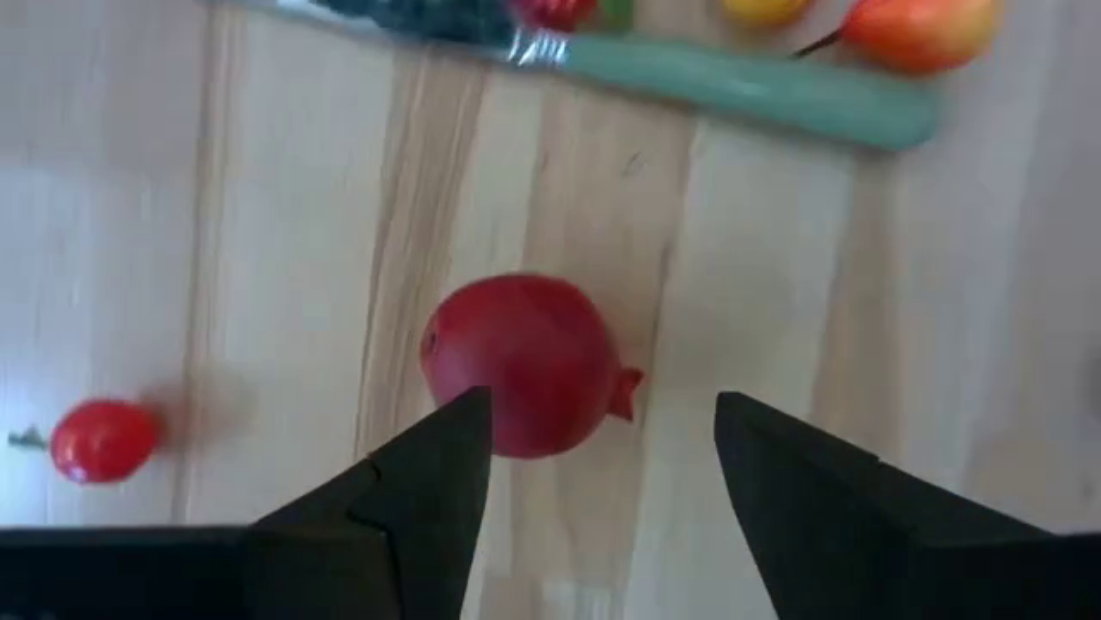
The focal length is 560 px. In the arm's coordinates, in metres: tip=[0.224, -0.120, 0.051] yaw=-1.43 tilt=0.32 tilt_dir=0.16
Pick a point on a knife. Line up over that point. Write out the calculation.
Knife: pixel (756, 90)
Spot straight below the gripper: (600, 395)
Error right in the image ≈ 0.042 m
Error up in the image ≈ 0.077 m
Image right, in the arm's axes = (cos(yaw), sin(yaw)) = (cos(-1.43), sin(-1.43)) = (0.140, -0.990)
Image up, in the arm's axes = (-sin(yaw), cos(yaw)) = (0.990, 0.140)
Move = error right × image right + error up × image up = 0.042 × (0.140, -0.990) + 0.077 × (0.990, 0.140) = (0.082, -0.031) m
Goal = tip + move = (0.224, -0.120) + (0.082, -0.031) = (0.306, -0.151) m
Distance to move = √(0.082² + (-0.031)²) = 0.088 m
Lined up before the move (within 0.02 m)? 0.088 ≥ 0.02, so no
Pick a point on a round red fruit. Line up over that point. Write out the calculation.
Round red fruit: pixel (523, 365)
Spot straight below the gripper: (600, 395)
Error right in the image ≈ -0.017 m
Error up in the image ≈ 0.008 m
Image right, in the arm's axes = (cos(yaw), sin(yaw)) = (cos(-1.43), sin(-1.43)) = (0.140, -0.990)
Image up, in the arm's axes = (-sin(yaw), cos(yaw)) = (0.990, 0.140)
Move = error right × image right + error up × image up = -0.017 × (0.140, -0.990) + 0.008 × (0.990, 0.140) = (0.006, 0.018) m
Goal = tip + move = (0.224, -0.120) + (0.006, 0.018) = (0.230, -0.102) m
Distance to move = √(0.006² + 0.018²) = 0.019 m
Lined up before the move (within 0.02 m)? 0.019 < 0.02, so yes
